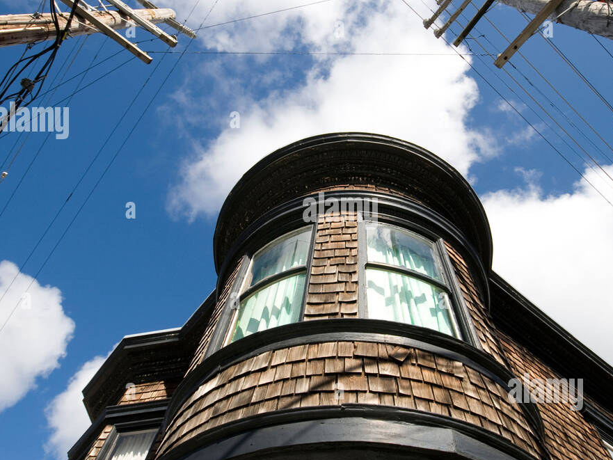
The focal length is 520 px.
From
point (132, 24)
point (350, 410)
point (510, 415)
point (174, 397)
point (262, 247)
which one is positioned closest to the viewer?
point (350, 410)

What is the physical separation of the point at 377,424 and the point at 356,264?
7.76 ft

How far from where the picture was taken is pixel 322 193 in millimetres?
7466

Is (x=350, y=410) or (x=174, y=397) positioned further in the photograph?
(x=174, y=397)

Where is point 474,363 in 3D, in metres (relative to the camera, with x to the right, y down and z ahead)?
(1.70, 1.35, 5.13)

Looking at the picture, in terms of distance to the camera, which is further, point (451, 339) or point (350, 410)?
point (451, 339)

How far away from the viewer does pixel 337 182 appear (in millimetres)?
8086

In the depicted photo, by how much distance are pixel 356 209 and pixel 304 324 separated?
2.56 m

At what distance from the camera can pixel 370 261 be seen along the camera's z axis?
20.4 feet

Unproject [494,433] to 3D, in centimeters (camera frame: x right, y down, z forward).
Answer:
(156, 169, 419)

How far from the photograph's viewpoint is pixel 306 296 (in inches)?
222

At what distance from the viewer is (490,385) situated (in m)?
4.99

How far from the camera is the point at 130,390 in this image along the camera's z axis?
9418 mm

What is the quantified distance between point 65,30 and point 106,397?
6.46m

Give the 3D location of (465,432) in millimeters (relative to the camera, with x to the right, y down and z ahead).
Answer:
(1272, 1624, 4059)

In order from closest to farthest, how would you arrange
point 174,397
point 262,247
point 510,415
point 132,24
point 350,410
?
point 350,410 → point 510,415 → point 174,397 → point 262,247 → point 132,24

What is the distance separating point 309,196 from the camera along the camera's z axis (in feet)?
24.4

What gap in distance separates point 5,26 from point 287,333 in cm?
520

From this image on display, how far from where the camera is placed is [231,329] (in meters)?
6.25

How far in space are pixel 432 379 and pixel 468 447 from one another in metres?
0.77

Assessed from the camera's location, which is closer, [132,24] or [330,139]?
[330,139]

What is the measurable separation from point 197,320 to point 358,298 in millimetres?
4869

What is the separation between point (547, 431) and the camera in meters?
7.05
